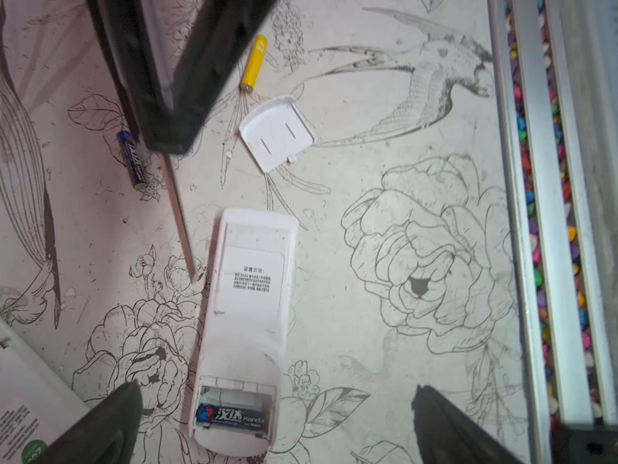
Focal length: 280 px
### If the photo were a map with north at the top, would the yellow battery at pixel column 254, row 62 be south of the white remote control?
No.

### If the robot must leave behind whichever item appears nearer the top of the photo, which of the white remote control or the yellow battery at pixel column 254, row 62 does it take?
The white remote control.

